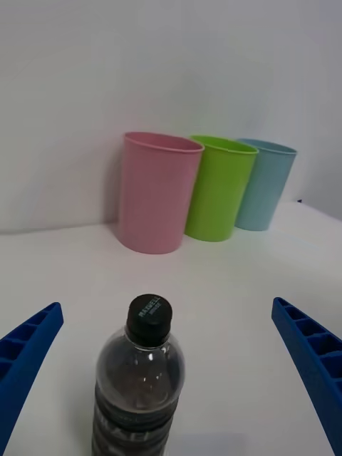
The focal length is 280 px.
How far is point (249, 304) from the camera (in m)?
0.483
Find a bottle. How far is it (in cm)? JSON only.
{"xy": [139, 384], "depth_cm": 19.1}
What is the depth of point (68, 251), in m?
0.556
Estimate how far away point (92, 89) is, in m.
0.535
